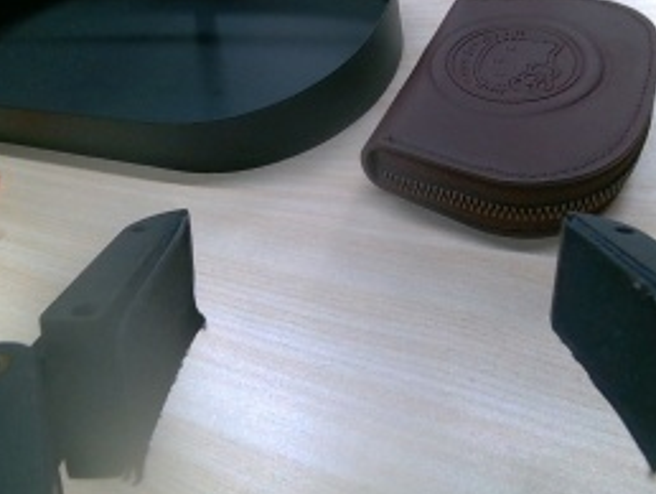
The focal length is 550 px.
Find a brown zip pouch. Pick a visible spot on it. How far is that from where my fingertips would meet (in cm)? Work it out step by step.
Where the fingertips would meet: at (368, 243), depth ≈ 11.2 cm
Brown zip pouch: at (507, 141), depth ≈ 17.7 cm
Forward = object depth − fingertip depth = 17.7 − 11.2 = 6.5 cm
Right of the fingertips ≈ 5.0 cm
Down from the fingertips ≈ -2.9 cm
Straight-line distance = √(forward² + right² + down²) = √(6.5² + 5.0² + (-2.9)²) = 8.7 cm
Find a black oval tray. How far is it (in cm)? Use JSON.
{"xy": [189, 52], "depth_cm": 30.1}
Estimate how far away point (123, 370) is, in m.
0.068
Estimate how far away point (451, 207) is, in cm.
18.8
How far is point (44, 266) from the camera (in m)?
0.226
